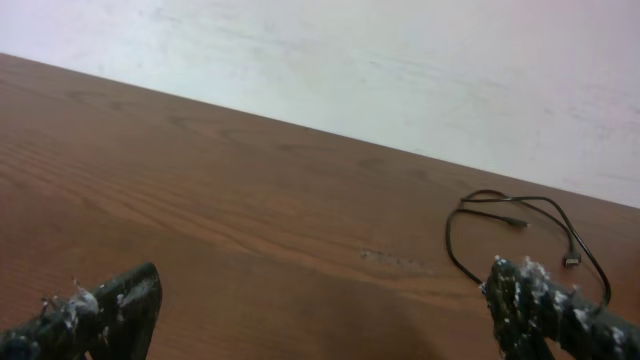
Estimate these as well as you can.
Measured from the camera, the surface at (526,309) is 77mm away.
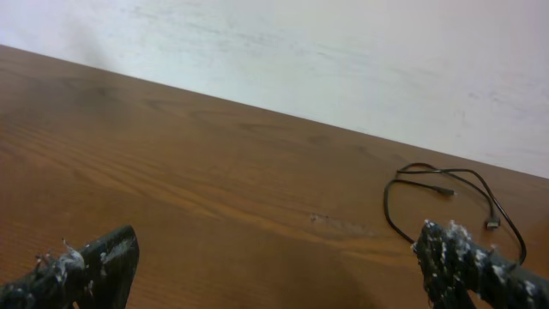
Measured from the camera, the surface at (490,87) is 515mm away.
